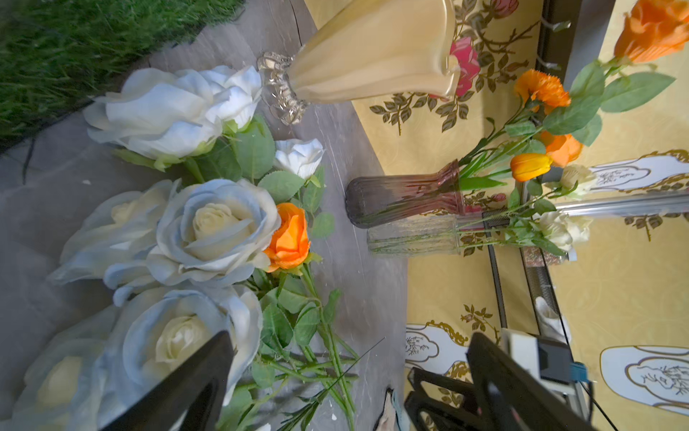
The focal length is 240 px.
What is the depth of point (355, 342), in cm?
46.4
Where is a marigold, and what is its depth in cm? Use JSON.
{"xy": [537, 86], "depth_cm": 32.1}
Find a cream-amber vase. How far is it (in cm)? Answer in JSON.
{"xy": [379, 51], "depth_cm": 24.4}
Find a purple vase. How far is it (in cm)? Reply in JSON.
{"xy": [381, 199], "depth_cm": 46.7}
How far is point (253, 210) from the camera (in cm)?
16.9
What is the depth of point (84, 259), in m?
0.136
